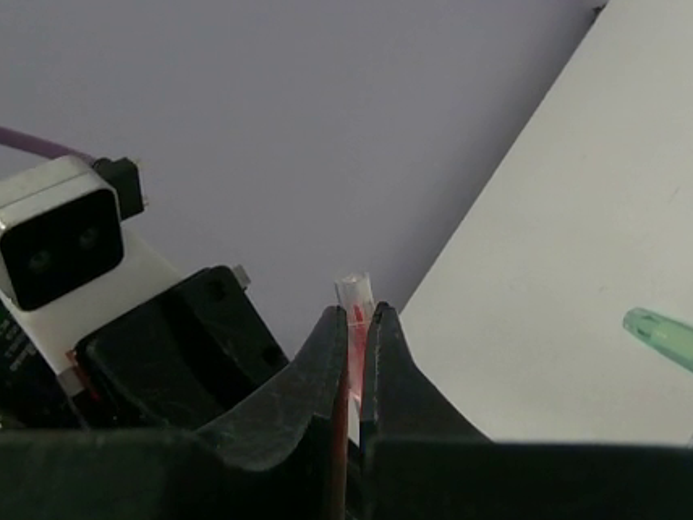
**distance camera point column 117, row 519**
3.3 centimeters

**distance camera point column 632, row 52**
70.3 centimeters

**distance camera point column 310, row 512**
6.9 centimeters

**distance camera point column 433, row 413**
8.4 centimeters

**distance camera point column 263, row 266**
79.1 centimeters

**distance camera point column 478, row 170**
87.5 centimeters

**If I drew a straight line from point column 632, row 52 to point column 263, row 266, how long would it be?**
50.4 centimeters

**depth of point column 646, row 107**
62.2 centimeters

